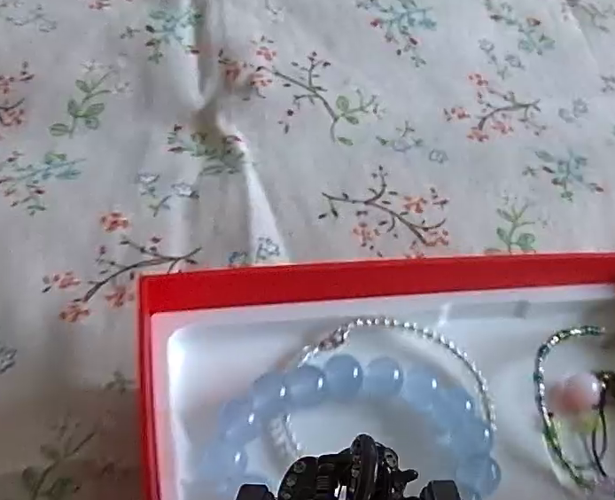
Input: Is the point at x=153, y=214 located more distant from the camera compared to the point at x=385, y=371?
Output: Yes.
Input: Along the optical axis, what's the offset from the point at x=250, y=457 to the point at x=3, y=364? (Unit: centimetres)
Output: Approximately 4.7 cm.
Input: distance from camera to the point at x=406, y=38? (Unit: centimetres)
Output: I'd estimate 34.0 cm.
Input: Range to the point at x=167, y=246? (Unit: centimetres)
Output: Roughly 24.5 cm from the viewpoint.
